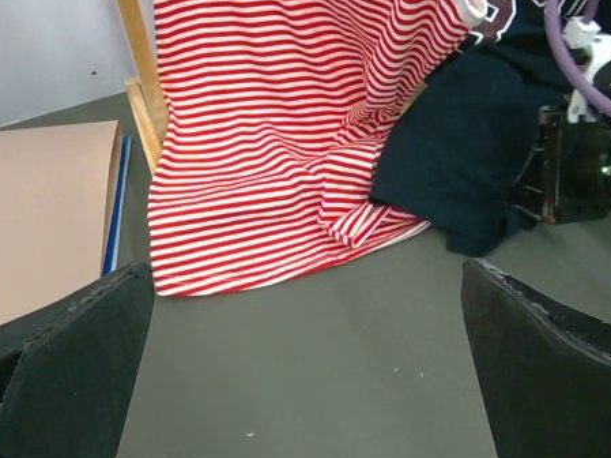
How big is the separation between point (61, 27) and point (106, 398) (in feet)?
1.97

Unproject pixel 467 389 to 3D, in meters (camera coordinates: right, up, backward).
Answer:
(0.133, -0.131, -0.443)

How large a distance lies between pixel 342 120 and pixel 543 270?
246mm

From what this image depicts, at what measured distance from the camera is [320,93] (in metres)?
0.54

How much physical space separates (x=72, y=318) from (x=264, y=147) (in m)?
0.44

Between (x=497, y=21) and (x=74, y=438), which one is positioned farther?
(x=497, y=21)

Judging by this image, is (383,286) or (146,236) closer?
(383,286)

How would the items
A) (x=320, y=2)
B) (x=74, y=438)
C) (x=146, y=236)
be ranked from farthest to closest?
1. (x=146, y=236)
2. (x=320, y=2)
3. (x=74, y=438)

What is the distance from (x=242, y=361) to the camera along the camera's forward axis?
0.46 m

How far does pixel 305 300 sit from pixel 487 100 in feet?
0.90

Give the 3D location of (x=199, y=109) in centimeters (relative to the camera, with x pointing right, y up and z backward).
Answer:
(-10.6, 11.9, -52.3)

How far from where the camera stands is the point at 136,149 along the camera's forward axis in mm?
612

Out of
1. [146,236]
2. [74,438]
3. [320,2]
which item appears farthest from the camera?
[146,236]

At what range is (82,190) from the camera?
0.54 m

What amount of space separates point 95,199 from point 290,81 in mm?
231

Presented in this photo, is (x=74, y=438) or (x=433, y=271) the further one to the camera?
(x=433, y=271)

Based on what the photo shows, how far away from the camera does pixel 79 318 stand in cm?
10.3

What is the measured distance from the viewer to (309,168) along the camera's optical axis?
0.52m

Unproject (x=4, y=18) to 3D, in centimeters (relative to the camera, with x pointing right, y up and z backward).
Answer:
(-33.0, 23.0, -56.4)

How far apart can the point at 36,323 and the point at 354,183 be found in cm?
43.9

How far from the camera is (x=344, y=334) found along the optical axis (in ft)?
1.55

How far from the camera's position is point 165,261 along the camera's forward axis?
48.7cm

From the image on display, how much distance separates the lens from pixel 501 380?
4.68 inches
